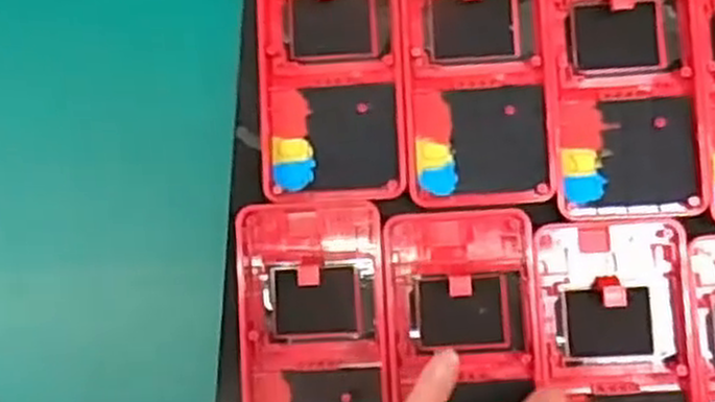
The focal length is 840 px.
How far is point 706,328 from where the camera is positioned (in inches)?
13.83

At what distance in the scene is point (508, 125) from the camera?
360 millimetres

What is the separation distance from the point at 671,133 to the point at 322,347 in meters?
0.174

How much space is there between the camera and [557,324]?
0.353m

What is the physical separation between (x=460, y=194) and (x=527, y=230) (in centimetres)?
3.2

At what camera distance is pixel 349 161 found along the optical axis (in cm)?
36.4

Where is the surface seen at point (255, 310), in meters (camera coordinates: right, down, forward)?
(-0.044, 0.047, 0.362)

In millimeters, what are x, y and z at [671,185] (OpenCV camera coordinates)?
(132, -7, 350)

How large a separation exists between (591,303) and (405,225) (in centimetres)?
8.5

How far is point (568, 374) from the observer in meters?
0.349

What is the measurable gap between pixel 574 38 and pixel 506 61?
0.031 metres

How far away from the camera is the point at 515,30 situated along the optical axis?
0.370 meters

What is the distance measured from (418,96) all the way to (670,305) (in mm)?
139

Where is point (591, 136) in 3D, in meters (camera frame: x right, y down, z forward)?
(0.100, -0.028, 0.354)

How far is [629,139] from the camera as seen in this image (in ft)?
1.156

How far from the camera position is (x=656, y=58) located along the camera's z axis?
36.3 cm

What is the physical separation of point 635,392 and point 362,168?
5.85 inches

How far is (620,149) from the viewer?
353mm
